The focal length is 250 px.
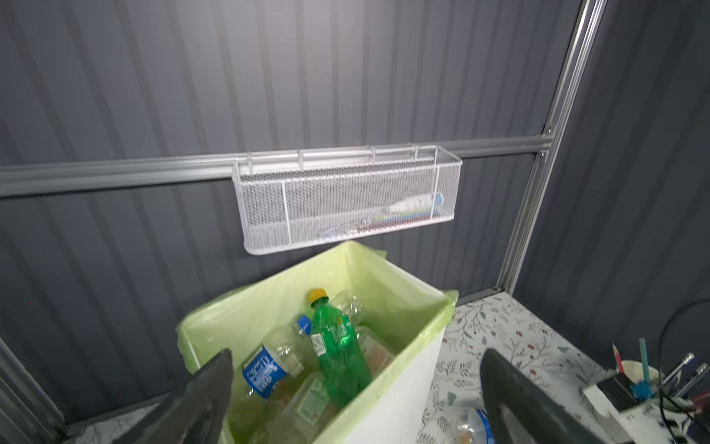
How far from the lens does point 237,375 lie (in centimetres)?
36.2

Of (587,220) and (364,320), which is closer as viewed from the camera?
(364,320)

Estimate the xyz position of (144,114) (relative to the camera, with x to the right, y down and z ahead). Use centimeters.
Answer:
(-30.9, -14.8, 36.4)

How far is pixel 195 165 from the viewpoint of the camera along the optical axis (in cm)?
39.7

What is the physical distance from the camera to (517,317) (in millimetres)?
730

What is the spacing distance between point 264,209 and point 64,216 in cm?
31.3

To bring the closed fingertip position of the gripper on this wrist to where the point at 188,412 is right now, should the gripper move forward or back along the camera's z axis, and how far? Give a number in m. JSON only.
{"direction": "back", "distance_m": 0.023}

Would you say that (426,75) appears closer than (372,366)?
No

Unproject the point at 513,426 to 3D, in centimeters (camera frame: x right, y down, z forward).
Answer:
(4.9, 5.9, 7.7)

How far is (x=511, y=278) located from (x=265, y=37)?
0.925 metres

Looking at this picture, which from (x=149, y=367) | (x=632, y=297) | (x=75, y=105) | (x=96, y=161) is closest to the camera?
(x=75, y=105)

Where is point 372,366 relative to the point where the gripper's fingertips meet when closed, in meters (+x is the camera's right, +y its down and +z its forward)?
(0.027, 0.150, 0.278)

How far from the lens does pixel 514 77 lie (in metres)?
0.566

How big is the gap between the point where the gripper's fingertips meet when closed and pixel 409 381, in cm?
26.0

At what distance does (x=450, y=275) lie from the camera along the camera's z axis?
76.9 centimetres

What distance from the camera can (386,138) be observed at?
515 mm

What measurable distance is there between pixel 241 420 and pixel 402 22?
0.635 m

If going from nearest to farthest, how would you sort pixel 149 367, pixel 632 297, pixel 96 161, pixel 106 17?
pixel 106 17
pixel 96 161
pixel 149 367
pixel 632 297

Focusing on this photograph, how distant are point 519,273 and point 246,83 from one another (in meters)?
0.920

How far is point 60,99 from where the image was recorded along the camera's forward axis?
33.0 cm

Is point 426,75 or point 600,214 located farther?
point 600,214

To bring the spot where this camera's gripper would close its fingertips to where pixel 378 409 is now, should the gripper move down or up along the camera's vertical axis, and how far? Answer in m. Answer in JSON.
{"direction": "down", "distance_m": 0.133}

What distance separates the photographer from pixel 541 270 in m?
0.759

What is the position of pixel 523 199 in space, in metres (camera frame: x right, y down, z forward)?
(0.507, -0.063, 0.751)

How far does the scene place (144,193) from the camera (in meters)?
0.403

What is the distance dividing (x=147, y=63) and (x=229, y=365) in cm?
43.2

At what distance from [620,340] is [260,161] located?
0.895 meters
